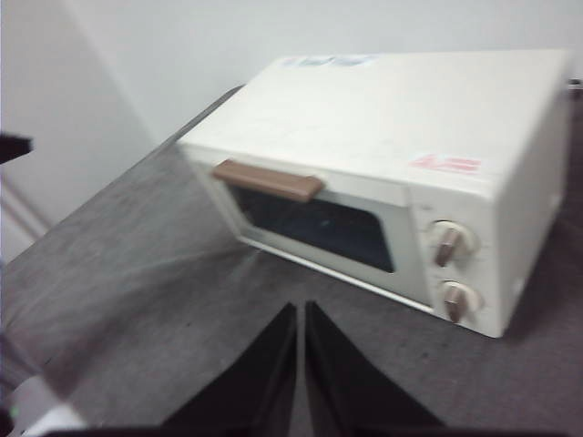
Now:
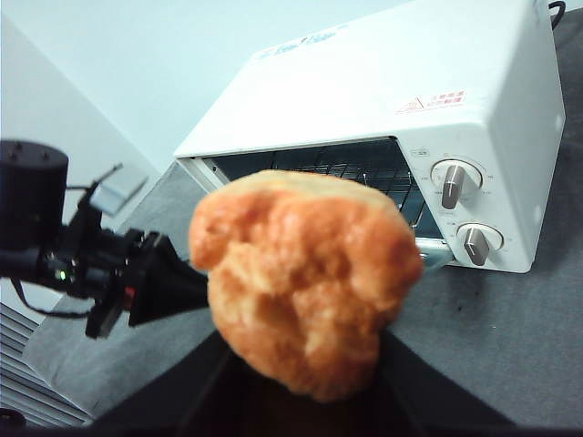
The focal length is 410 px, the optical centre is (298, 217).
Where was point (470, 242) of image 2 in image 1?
[451, 300]
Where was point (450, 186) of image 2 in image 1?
[446, 247]
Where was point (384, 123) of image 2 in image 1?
[397, 171]
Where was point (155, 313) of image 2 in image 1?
moved
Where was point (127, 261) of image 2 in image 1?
moved
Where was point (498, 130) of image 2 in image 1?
[504, 207]
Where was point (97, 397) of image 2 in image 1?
[49, 354]
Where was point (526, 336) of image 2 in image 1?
[481, 398]
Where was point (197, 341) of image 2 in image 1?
[162, 325]
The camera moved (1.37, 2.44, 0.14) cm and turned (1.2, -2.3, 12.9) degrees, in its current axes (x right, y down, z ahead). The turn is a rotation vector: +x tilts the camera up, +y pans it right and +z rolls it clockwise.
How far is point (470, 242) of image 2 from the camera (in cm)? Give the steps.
Same point in image 1: (451, 300)
Lens distortion: small
Without the rotation = (451, 300) rotated by (-1.2, 2.3, -12.9) degrees = (487, 271)
Shift in y = 271 - 242 = 29 px
Pixels from centre = 271 - 217 = 54 px
Depth = (focal length · move down - pixels from centre · move ahead) / shift = (410 · 2.44 - 54 · 0.14) / 29 = (1000.4 - 7.56) / 29 = 992.84 / 29 = 34.2 cm
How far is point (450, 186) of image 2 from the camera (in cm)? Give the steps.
Same point in image 1: (446, 247)
Lens distortion: small
Without the rotation = (446, 247) rotated by (-1.2, 2.3, -12.9) degrees = (469, 220)
Shift in y = 220 - 186 = 34 px
Pixels from centre = 220 - 217 = 3 px
Depth = (focal length · move down - pixels from centre · move ahead) / shift = (410 · 2.44 - 3 · 0.14) / 34 = (1000.4 - 0.42) / 34 = 999.98 / 34 = 29.4 cm
